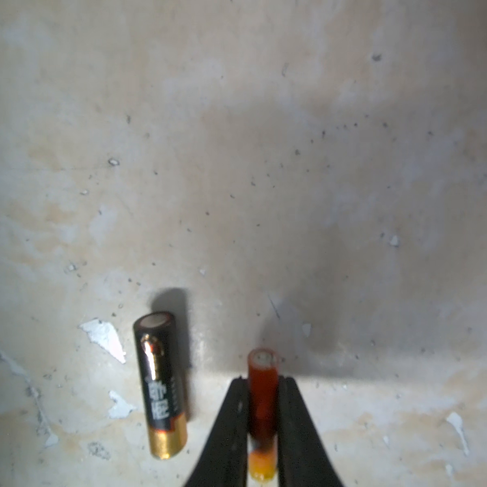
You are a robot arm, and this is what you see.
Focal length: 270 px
Question: How long is the black-and-gold battery please? I need it in inches.
Answer: 2.0 inches.

Question: Report the depth value at the black-and-gold battery. I need it in inches.
Answer: 3.6 inches.

